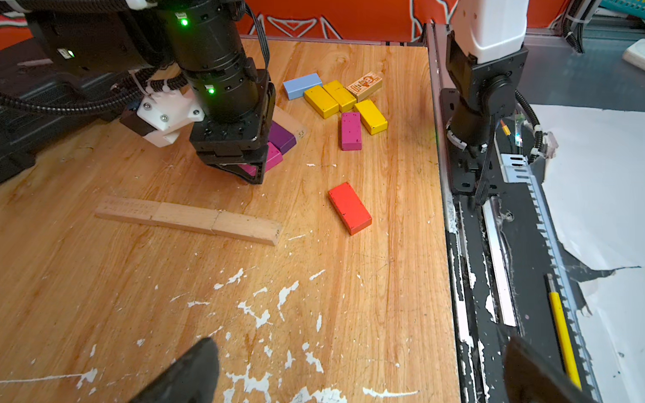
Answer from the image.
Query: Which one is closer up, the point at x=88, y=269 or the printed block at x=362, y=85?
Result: the point at x=88, y=269
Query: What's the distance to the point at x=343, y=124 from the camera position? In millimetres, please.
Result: about 425mm
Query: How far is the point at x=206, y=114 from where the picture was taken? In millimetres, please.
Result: about 296mm
